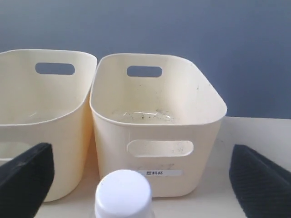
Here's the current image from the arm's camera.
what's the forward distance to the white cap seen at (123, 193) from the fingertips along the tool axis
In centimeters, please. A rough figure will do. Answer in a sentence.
Ignoring sideways offset, the white cap seen at (123, 193) is ahead of the fingertips along the approach axis by 2 centimeters.
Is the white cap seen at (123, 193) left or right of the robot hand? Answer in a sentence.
To line up with the white cap seen at (123, 193), the gripper must shift left.
